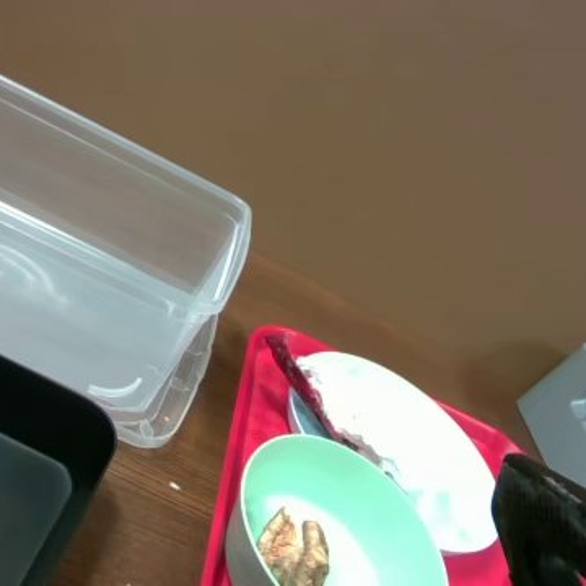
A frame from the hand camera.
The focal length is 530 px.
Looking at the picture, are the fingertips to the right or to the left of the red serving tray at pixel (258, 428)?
Left.

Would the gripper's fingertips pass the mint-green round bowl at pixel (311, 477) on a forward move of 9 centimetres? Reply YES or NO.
NO.

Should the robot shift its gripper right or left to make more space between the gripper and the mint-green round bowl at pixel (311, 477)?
Left.

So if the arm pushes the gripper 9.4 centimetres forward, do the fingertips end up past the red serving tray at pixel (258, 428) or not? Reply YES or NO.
NO.

